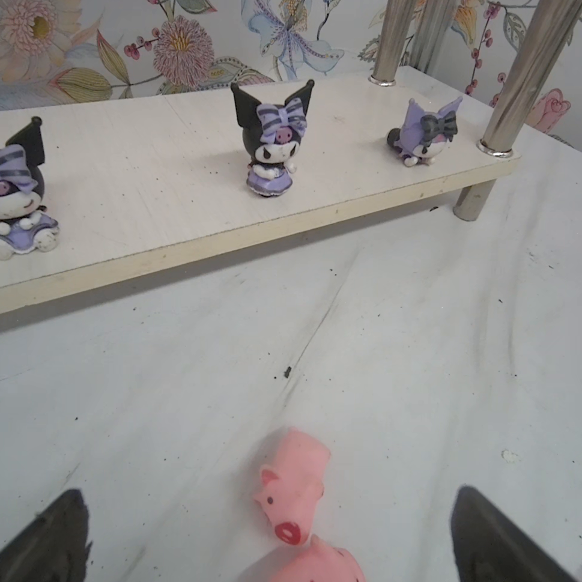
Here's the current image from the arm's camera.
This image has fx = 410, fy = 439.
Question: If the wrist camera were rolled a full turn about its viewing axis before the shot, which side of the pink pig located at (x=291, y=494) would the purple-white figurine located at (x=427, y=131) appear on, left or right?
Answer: right

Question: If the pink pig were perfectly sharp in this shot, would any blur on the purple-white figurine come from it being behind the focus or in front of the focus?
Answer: behind the focus

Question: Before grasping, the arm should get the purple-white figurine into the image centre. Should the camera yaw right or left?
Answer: right

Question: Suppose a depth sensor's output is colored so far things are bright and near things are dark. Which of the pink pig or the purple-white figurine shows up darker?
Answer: the pink pig

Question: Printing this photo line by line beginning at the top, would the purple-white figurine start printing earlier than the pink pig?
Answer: yes

